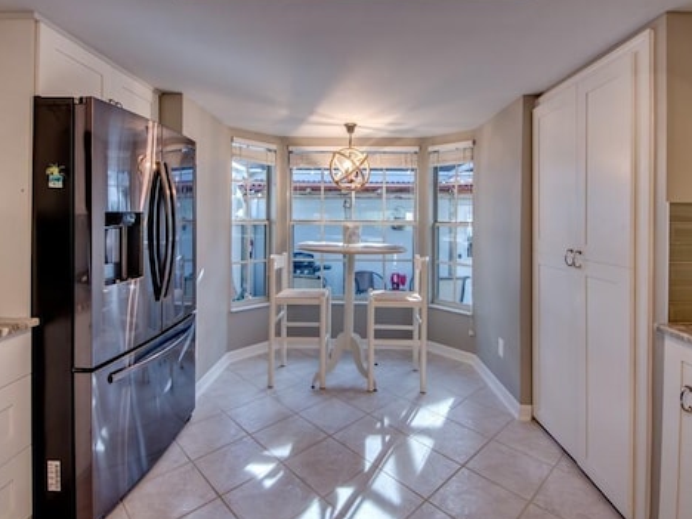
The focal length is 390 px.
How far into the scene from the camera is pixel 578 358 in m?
2.09

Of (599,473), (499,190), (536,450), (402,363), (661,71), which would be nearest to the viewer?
(661,71)

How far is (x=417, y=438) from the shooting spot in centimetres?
243

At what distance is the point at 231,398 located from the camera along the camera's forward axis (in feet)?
9.66

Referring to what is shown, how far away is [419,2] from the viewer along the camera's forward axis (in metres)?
1.43

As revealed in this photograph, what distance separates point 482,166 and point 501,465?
2289 millimetres

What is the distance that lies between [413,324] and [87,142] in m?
3.09

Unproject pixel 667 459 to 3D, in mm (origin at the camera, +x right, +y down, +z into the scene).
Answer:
(1245, 768, 1547)

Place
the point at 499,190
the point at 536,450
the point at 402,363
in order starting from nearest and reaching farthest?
the point at 536,450
the point at 499,190
the point at 402,363

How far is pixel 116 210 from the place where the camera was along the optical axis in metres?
1.72

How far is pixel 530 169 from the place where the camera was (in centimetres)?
255

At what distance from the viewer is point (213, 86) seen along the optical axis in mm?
2410

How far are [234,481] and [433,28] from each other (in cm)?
234

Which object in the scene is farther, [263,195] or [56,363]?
[263,195]

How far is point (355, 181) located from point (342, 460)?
2.07m

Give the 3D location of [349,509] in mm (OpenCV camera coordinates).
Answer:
(17, 1133, 1846)

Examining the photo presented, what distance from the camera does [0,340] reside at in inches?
58.8

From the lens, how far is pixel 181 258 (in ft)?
7.49

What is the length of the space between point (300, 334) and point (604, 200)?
303cm

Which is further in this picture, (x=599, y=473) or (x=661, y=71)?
(x=599, y=473)

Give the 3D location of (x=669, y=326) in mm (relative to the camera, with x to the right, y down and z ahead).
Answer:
(1268, 257, 1539)

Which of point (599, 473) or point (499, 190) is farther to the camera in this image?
point (499, 190)

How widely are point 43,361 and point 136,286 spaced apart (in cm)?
45
